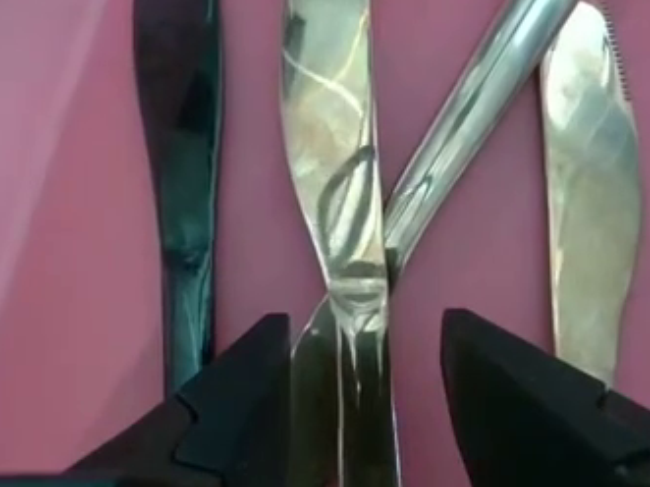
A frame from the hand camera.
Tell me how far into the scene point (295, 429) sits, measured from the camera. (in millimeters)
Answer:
118 mm
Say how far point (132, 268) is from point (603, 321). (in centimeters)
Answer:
9.3 cm
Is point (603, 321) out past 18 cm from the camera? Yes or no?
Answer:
No
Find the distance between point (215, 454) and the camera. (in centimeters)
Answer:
6.2 cm
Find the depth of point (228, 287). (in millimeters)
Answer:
128 mm
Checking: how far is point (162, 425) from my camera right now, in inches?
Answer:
2.6 in
